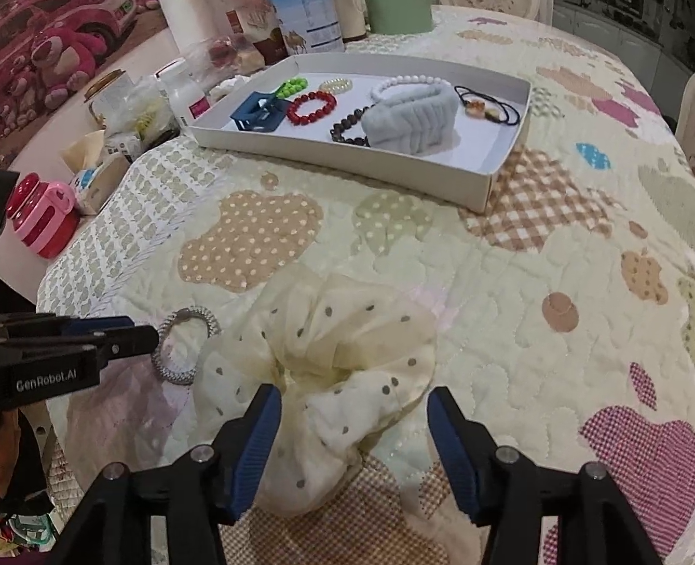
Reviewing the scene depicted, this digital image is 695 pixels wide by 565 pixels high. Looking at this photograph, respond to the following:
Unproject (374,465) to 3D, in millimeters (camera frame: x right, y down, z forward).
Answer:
(13, 88, 135)

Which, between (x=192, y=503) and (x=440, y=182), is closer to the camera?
(x=192, y=503)

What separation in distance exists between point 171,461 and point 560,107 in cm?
50.1

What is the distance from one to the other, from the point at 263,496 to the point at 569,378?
165mm

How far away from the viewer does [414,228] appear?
0.207 meters

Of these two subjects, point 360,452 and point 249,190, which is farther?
point 249,190

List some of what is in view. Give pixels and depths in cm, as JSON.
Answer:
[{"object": "grey scrunchie", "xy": [410, 116], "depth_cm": 21.2}, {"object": "cream dotted scrunchie", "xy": [344, 329], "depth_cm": 14.0}]

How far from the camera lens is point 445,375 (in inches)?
5.99

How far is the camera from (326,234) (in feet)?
0.714

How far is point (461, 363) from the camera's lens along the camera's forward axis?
15.4 cm

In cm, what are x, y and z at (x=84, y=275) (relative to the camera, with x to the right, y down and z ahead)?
(-29.4, -1.6, 26.6)

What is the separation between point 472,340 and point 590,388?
0.077 m

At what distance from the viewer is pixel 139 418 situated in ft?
0.554

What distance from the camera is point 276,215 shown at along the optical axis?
0.779ft

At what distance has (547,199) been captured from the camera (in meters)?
0.202

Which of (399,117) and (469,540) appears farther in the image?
(399,117)

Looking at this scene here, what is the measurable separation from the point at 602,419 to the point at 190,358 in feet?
0.829

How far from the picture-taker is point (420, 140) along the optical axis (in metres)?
0.231
